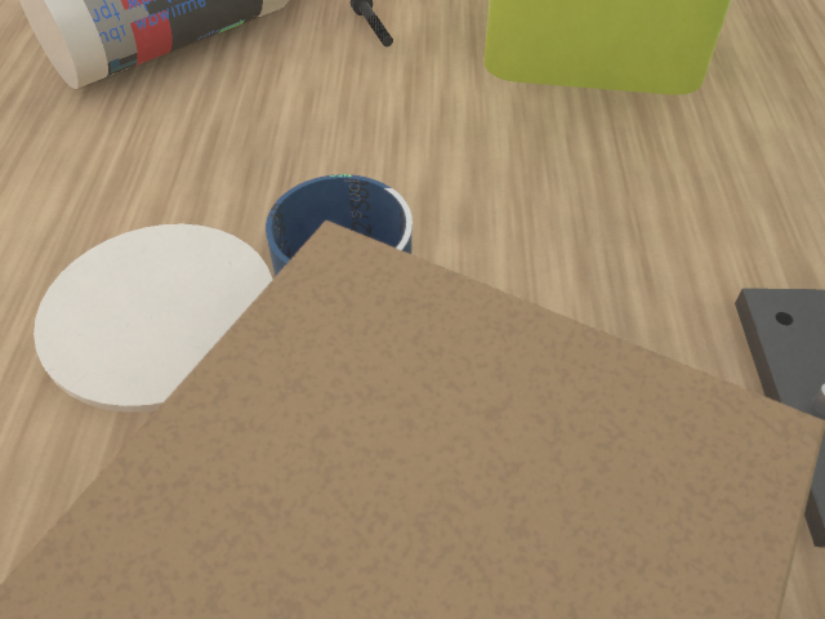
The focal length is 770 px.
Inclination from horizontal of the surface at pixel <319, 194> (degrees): 89
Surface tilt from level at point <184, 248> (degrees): 0
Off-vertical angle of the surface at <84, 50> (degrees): 0
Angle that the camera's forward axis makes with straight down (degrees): 40
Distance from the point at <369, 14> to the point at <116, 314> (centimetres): 21.7
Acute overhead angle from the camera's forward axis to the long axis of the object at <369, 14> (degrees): 22
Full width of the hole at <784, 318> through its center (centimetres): 0.6
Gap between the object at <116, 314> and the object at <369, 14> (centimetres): 14.7
